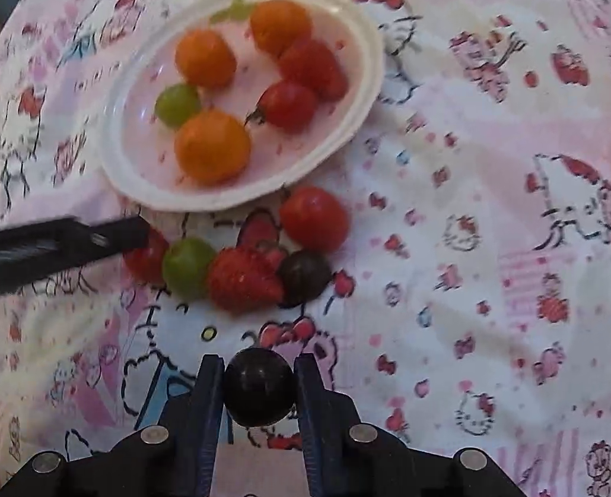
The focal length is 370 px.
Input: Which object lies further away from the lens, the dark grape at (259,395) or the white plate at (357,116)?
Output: white plate
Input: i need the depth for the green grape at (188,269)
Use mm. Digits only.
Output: 174
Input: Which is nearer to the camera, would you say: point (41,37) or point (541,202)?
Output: point (541,202)
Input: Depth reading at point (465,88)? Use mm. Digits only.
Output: 184
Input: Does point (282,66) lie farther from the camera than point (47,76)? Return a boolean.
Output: False
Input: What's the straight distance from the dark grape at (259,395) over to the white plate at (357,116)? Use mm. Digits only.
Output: 142
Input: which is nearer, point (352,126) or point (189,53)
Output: point (352,126)
